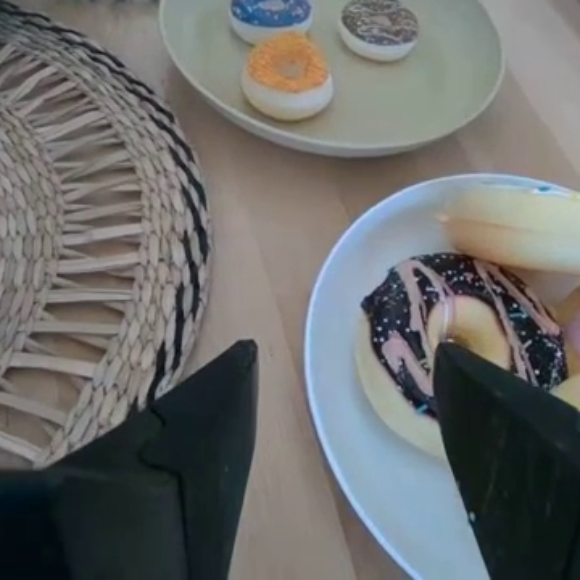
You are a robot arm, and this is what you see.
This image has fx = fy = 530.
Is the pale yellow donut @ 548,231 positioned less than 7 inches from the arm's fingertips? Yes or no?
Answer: Yes
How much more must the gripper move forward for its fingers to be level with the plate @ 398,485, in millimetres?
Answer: 55 millimetres
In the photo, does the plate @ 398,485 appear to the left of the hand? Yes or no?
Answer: No
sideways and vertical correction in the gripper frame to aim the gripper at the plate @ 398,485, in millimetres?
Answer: 26 millimetres right, 77 millimetres down
